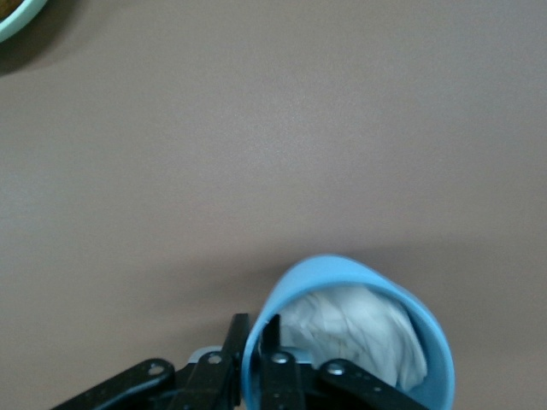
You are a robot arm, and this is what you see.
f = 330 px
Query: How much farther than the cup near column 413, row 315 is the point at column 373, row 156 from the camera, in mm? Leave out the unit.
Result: 62
